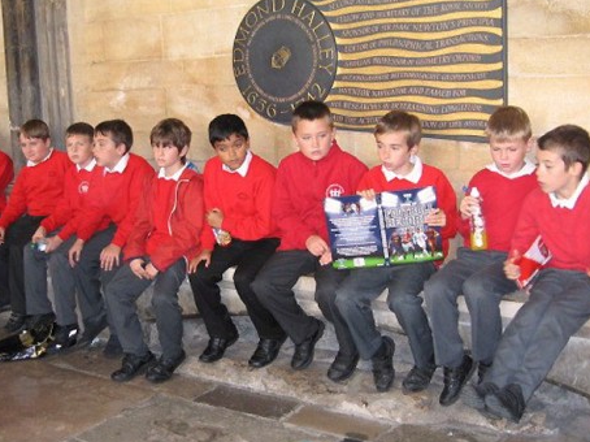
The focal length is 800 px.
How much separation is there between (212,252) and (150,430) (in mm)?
1183

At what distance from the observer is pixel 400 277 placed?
397cm

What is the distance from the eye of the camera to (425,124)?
4620 mm

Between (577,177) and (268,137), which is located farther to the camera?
(268,137)

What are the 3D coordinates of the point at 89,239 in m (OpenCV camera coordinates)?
(-1.29, 0.12, 4.97)

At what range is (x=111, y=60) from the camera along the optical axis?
5.98 meters

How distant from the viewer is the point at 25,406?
405cm

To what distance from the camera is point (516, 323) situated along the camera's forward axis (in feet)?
11.7

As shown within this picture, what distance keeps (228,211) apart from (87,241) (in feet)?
3.31

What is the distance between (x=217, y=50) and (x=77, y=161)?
121 centimetres

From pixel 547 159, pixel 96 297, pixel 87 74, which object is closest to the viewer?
pixel 547 159

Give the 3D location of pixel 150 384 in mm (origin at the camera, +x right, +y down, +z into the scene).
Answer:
(-778, 875, 4304)

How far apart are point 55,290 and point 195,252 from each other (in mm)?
1007

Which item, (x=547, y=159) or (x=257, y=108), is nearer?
(x=547, y=159)

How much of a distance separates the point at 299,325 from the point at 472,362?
0.91m

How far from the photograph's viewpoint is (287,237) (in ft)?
14.4

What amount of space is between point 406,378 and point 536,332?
717mm

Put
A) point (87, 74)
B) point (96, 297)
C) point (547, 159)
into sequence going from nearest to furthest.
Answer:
point (547, 159), point (96, 297), point (87, 74)

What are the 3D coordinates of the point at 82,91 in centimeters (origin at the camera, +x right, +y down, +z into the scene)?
(-166, -101, 619)

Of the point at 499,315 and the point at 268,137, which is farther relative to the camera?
the point at 268,137

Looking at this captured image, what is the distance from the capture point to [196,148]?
18.5 ft

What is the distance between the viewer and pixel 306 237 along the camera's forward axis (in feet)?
14.2

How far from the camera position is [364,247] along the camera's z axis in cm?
402
